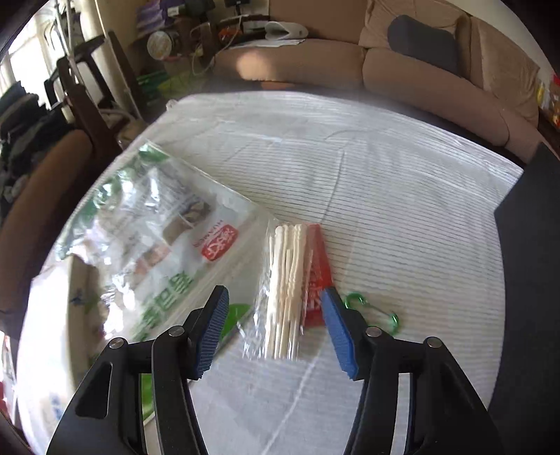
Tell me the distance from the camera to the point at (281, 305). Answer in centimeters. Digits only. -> 13.7
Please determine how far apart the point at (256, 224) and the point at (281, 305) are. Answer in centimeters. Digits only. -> 6.3
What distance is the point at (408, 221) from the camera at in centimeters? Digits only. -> 16.2
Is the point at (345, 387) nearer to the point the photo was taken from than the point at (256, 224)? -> Yes
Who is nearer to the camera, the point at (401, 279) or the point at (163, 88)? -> point at (401, 279)
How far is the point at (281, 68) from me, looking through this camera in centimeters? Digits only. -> 61.1
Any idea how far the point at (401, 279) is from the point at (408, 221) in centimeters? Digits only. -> 5.6
